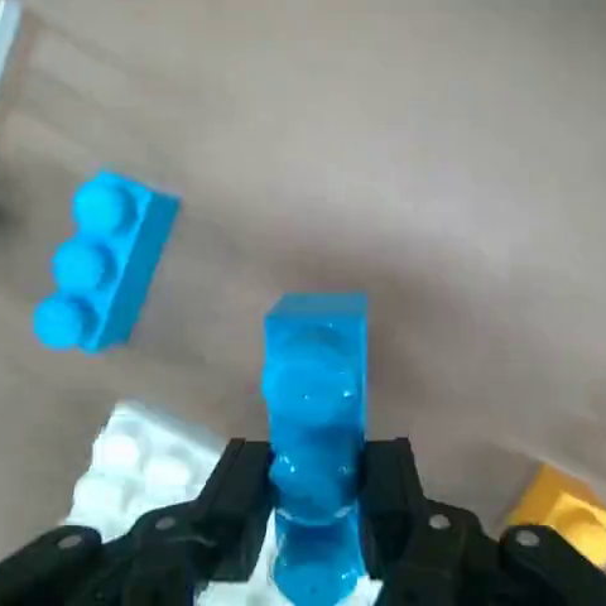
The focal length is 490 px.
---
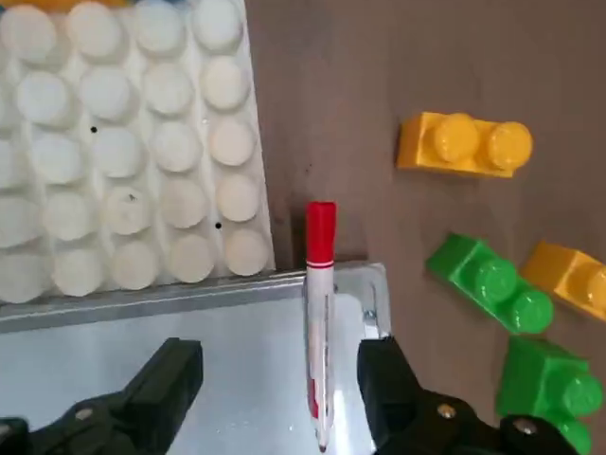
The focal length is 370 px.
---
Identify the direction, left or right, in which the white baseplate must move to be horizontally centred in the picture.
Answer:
Right
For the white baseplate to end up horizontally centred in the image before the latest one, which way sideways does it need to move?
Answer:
Right
